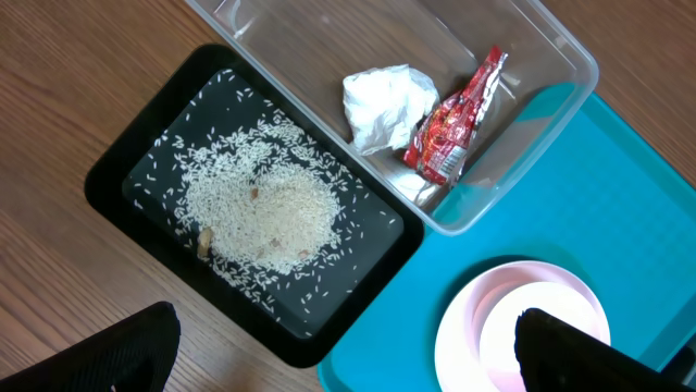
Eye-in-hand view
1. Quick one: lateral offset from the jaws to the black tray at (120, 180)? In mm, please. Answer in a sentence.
Compared with the fingertips, the black tray at (120, 180) sits off to the side by 225 mm left.
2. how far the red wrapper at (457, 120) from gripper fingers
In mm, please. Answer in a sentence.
The distance from the fingertips to the red wrapper at (457, 120) is 261 mm.
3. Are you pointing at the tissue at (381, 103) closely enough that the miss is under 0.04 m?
Yes.
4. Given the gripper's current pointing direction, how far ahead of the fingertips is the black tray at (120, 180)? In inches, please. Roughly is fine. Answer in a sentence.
Moving straight along its axis, the tool tip reaches the level of the black tray at (120, 180) after 10 in.
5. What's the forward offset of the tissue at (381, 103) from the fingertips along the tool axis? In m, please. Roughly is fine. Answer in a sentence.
In the pointing direction, the distance still to close between the jaws and the tissue at (381, 103) is 0.25 m.
